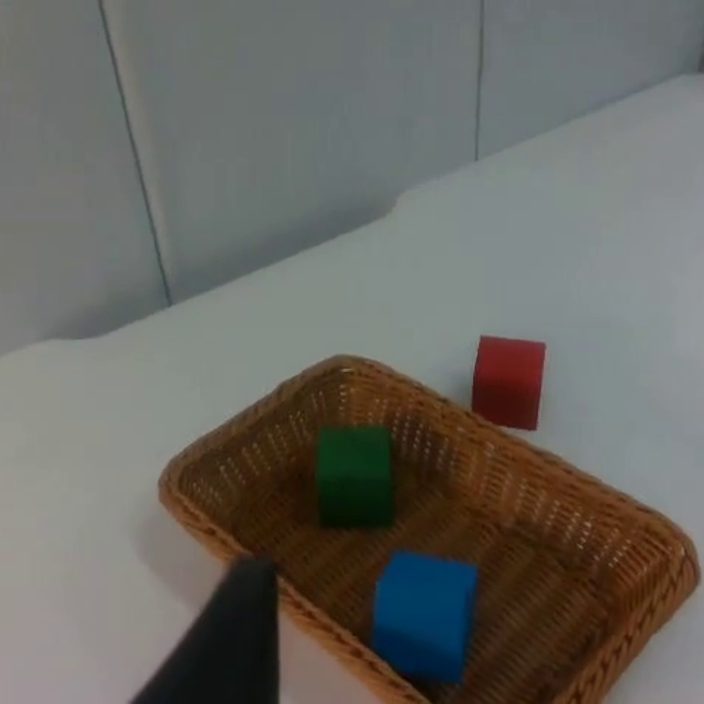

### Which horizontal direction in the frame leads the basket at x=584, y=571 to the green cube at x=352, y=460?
left

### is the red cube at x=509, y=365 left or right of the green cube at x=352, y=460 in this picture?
right

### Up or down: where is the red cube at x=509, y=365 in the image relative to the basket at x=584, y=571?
up

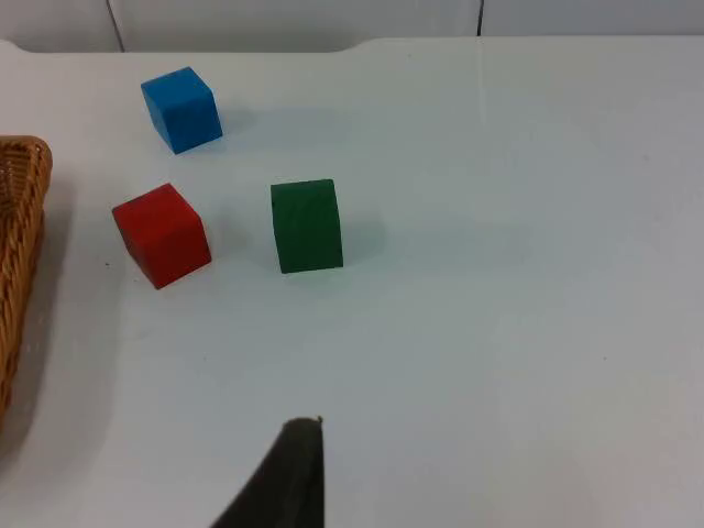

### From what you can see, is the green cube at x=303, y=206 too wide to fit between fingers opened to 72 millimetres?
no

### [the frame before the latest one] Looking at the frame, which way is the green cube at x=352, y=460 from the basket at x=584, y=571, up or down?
up

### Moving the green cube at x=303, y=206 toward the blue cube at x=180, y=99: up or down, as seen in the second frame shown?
up

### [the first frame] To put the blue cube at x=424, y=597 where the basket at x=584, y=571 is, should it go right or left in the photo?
right

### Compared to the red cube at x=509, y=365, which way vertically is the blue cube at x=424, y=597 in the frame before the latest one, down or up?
down

